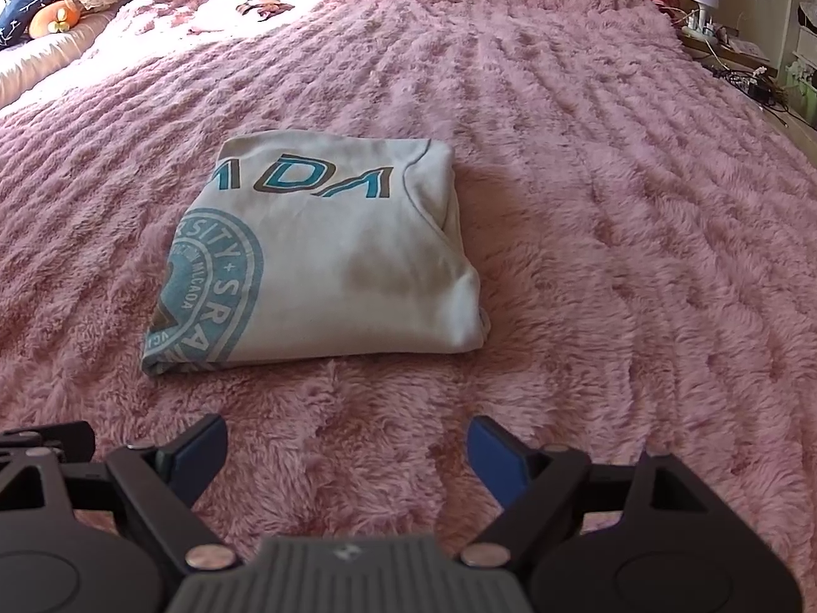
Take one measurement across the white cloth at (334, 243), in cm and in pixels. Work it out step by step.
Real size: about 23.4 cm
Endpoints: (169, 255), (460, 235)
Apparent size = sqrt((460 - 169)^2 + (255 - 235)^2) = 292 px
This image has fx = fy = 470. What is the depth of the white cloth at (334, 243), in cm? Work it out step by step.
Depth = focal length * real size / apparent size = 470 * 23.4 / 292 = 37.7 cm
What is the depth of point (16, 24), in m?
1.233
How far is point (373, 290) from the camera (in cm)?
31.7
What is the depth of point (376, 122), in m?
0.564
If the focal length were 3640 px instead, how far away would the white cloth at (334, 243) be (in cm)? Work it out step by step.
Depth = focal length * real size / apparent size = 3640 * 23.4 / 292 = 291.7 cm
